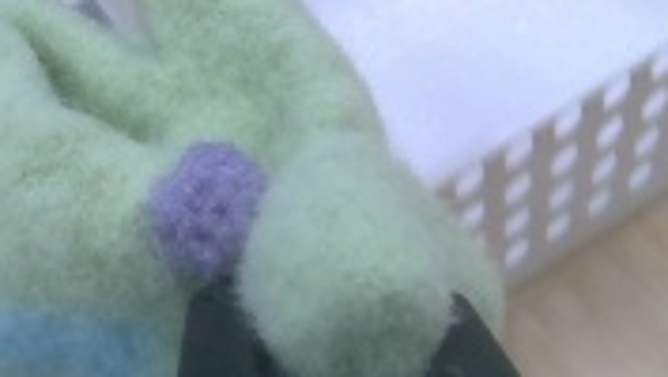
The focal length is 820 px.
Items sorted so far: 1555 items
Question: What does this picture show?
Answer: It shows a close-up of a fuzzy pale green object with a purple bobble, next to dark gripper fingers and a basket with holes in its side.

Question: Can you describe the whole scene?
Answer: A soft, fuzzy pale green item fills much of the view, with a textured purple ball on it and a patch of blue at the lower left. Two dark gripper fingers reach in from the bottom edge. Behind, on the right, is a light-coloured basket with rows of holes and a whitish interior, beside a light brown surface.

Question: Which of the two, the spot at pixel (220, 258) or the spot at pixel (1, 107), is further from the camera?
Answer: The spot at pixel (1, 107)

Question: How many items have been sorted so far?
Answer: So far, 1555 items have been sorted.

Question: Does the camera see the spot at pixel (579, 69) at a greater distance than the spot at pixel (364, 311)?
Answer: Yes

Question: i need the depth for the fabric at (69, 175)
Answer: 8.8 cm

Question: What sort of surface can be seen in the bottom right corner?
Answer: A light brown, wood-like surface.

